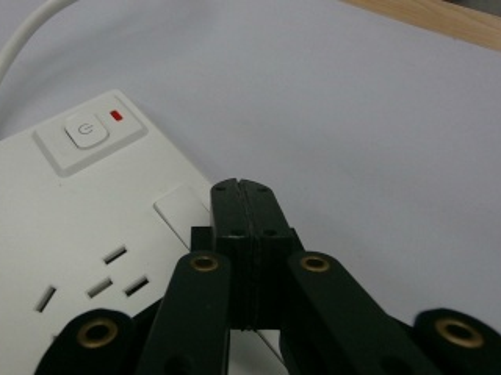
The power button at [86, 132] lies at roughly 13.2 centimetres from the camera.
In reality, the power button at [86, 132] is 1.2 centimetres wide.
